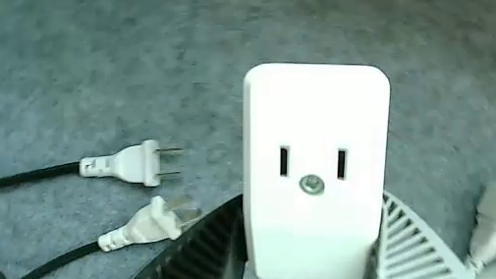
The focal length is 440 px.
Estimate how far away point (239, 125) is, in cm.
24.5
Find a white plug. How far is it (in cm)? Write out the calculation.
Location: (314, 117)
Edge pixels: (245, 187), (382, 187)
Size in the image = 382 - 245 = 137 px
Physical size ≈ 3.3 cm
Distance = focal length * physical size / size in the image = 440 * 3.3 / 137 = 10.6 cm
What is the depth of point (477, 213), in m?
0.258
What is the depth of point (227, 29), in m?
0.249
